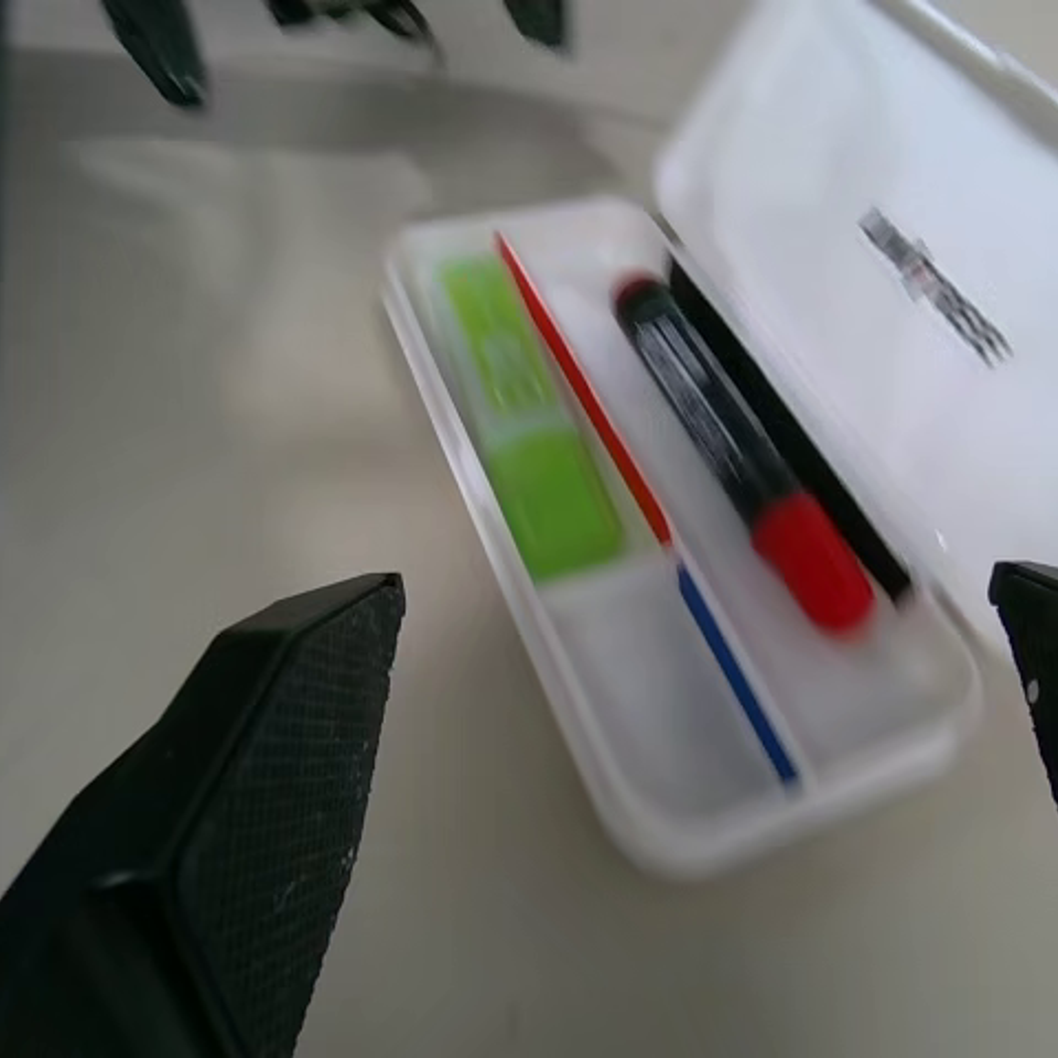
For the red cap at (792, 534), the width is 1.7 cm.
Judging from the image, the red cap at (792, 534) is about 3.5 cm long.
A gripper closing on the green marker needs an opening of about 2.5 cm.
